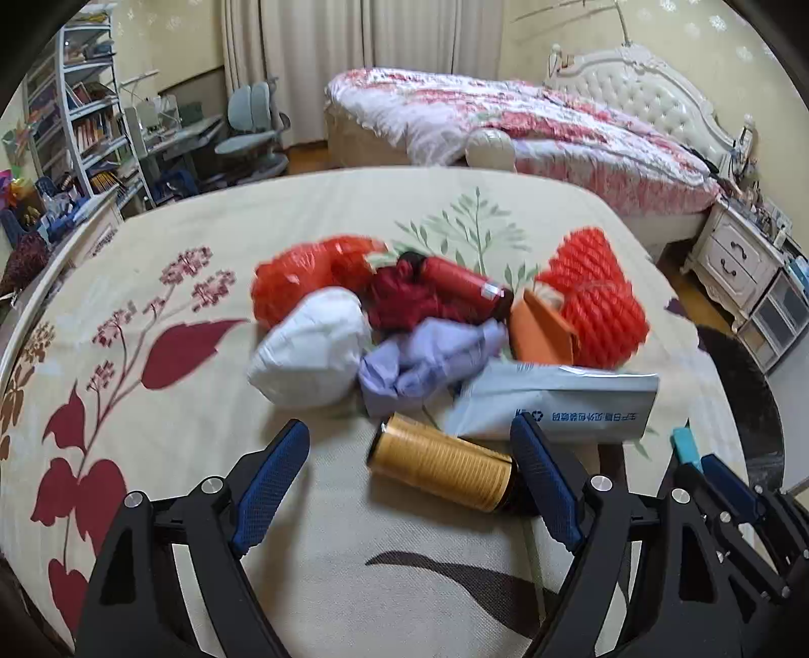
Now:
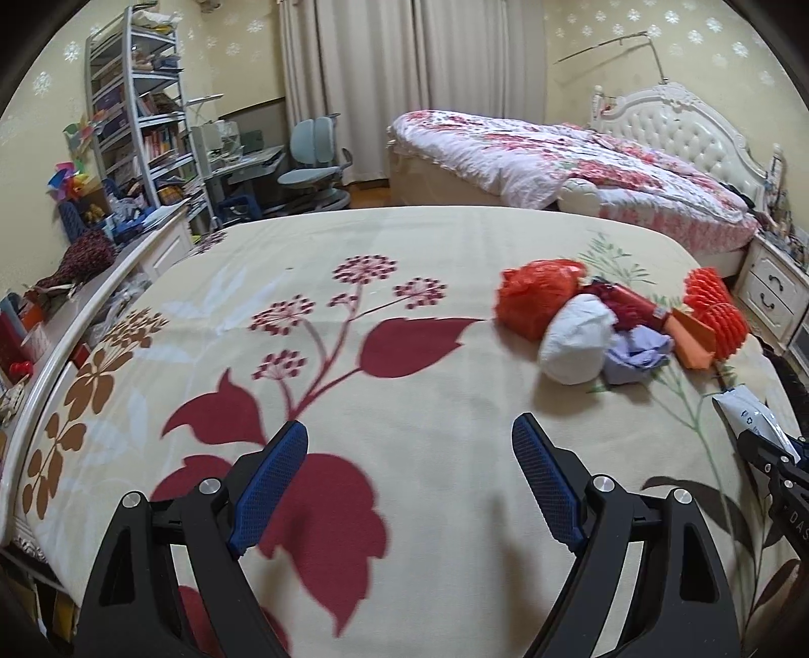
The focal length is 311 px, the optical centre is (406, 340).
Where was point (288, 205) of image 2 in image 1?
[229, 174]
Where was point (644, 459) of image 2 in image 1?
[385, 525]
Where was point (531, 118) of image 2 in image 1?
[481, 74]
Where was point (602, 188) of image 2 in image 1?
[525, 140]
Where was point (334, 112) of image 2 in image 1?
[274, 76]
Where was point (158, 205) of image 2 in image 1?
[91, 194]
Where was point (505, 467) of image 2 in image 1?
hidden
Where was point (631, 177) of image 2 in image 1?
[567, 130]
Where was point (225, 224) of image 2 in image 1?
[158, 203]
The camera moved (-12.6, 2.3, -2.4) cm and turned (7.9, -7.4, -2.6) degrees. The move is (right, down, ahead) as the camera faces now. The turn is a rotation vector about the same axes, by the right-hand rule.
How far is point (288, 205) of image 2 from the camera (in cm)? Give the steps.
In image 1: (229, 174)
Lens distortion: too large to triangulate
Depth by eye ≈ 226.4 cm
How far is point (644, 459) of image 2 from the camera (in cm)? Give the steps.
In image 1: (385, 525)
Lens distortion: too large to triangulate
Depth by eye ≈ 12.0 cm
